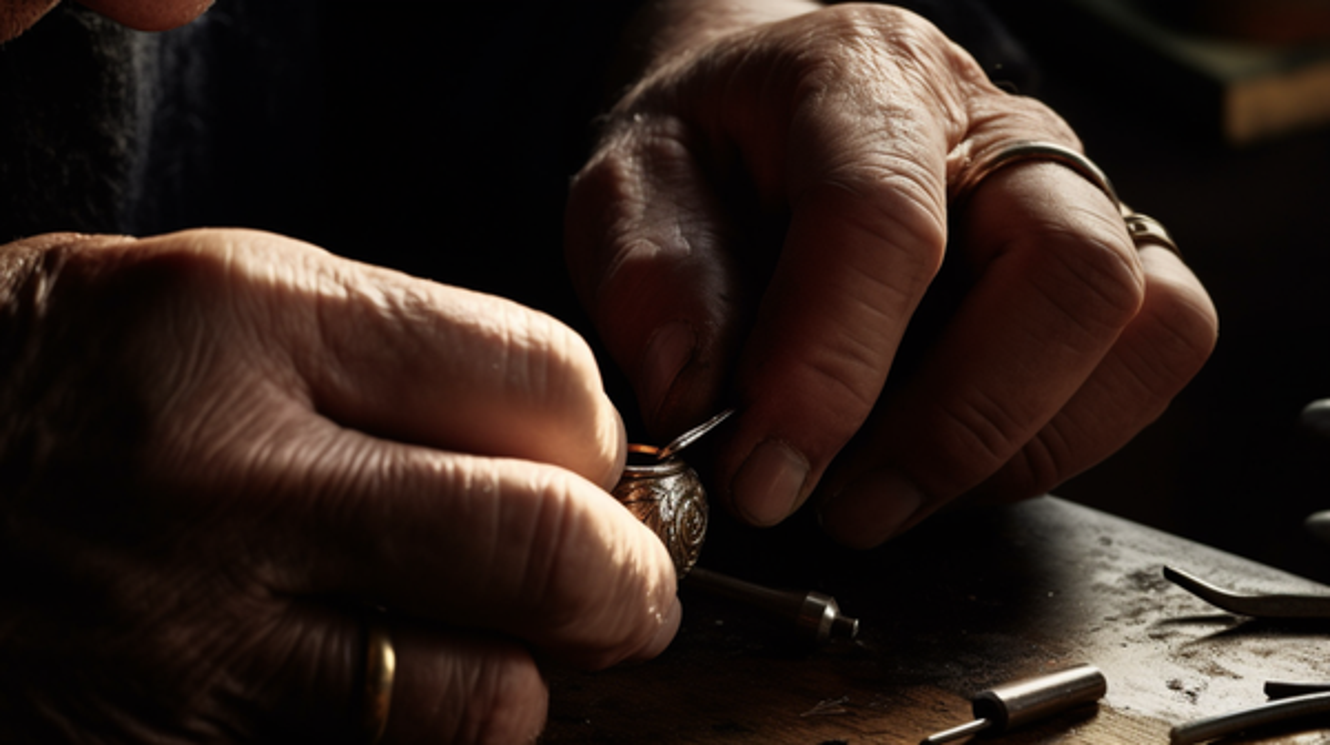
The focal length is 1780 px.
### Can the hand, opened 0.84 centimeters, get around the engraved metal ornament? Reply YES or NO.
NO

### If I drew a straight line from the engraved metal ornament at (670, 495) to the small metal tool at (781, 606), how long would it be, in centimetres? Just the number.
2.4

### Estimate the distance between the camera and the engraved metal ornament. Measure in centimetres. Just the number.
27.2

